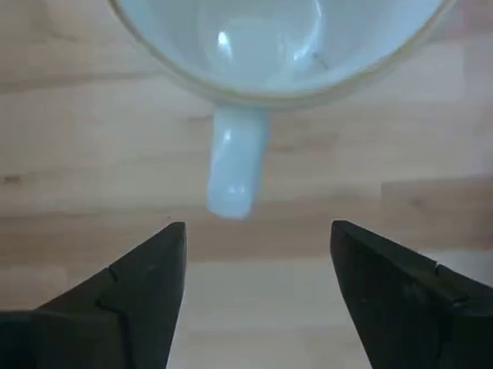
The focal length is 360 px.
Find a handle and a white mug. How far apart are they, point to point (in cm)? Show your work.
Handle: at (239, 122), depth ~ 10.2 cm
White mug: at (271, 39), depth ~ 19.7 cm
Offset across the image ~ 6.3 cm
Depth offset = 19.7 - 10.2 = 9.5 cm
Total distance = sqrt(offset across the image**2 + depth offset**2) = sqrt(6.3**2 + 9.5**2) = 11.4 cm
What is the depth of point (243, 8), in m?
0.196
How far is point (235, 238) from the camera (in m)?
0.214
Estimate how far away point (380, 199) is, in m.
0.206
